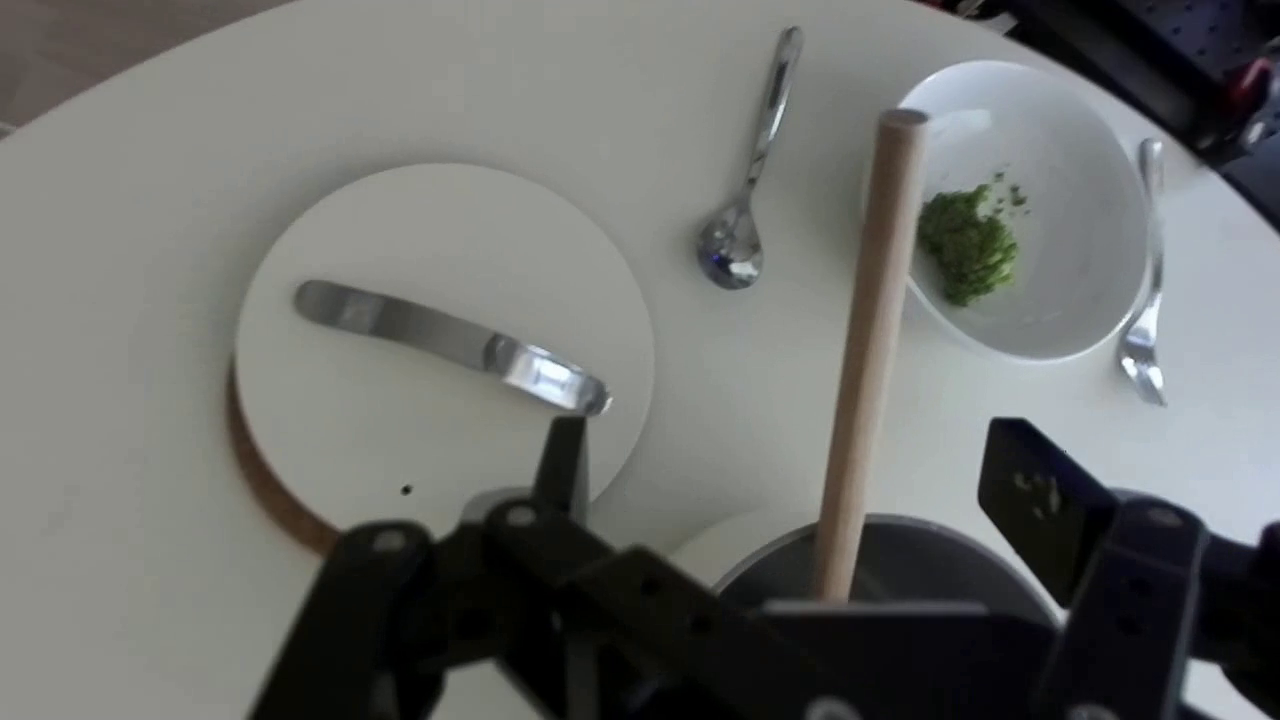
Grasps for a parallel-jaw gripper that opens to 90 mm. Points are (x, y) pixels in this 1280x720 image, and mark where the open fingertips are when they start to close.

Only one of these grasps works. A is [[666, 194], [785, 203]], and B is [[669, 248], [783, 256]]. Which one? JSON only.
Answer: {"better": "B", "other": "misses"}

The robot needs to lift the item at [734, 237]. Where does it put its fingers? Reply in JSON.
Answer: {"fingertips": [[677, 248], [774, 253]]}

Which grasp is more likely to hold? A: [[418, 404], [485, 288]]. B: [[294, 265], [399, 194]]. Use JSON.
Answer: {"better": "A", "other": "misses"}

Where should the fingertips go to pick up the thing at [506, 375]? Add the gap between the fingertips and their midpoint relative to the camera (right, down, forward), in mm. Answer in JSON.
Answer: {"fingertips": [[435, 386], [465, 306]], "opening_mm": 43, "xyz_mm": [-97, -8, 364]}

